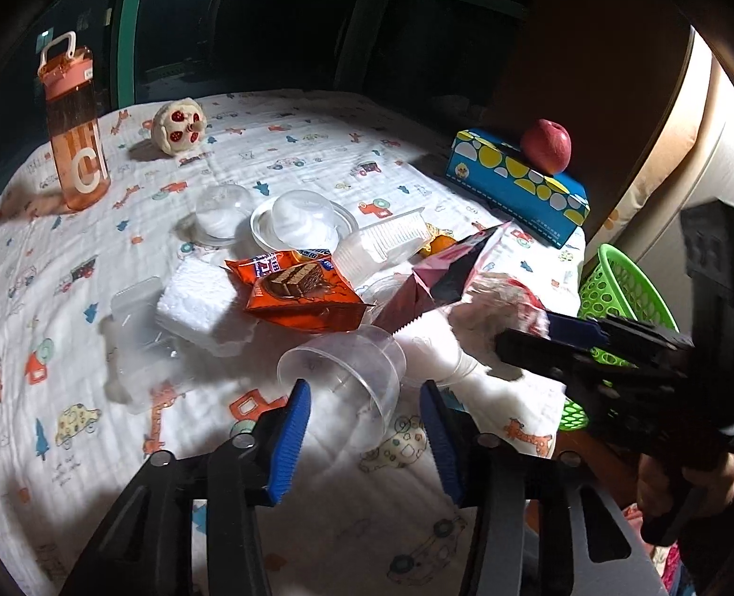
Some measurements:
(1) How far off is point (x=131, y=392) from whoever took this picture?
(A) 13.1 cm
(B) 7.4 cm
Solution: (A)
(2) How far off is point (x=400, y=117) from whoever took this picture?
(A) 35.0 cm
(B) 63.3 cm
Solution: (B)
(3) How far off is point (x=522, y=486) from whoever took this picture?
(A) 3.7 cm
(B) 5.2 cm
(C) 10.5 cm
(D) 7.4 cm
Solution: (B)
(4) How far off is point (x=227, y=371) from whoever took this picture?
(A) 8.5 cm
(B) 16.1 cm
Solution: (B)
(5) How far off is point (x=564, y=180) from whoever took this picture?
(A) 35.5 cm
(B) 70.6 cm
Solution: (A)
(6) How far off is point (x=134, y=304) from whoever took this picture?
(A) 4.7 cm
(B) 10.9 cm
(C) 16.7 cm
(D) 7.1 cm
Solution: (C)
